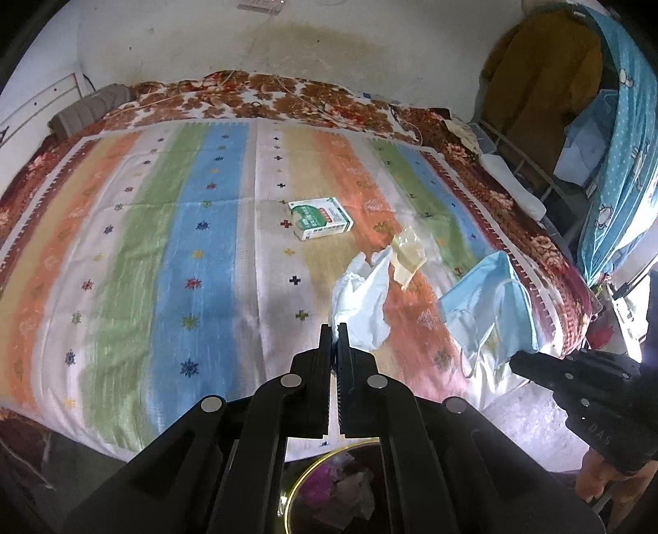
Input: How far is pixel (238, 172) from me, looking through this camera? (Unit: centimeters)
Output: Around 48.7 centimeters.
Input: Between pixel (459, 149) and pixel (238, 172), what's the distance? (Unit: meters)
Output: About 0.993 meters, straight-line.
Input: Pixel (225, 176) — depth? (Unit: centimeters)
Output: Its depth is about 47.0 centimeters.
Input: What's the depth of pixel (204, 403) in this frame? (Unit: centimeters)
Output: About 6.5 centimeters from the camera.
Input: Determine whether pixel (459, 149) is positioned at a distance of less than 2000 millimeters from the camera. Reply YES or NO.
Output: YES
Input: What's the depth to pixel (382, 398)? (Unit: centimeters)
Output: Looks like 7.0 centimeters.
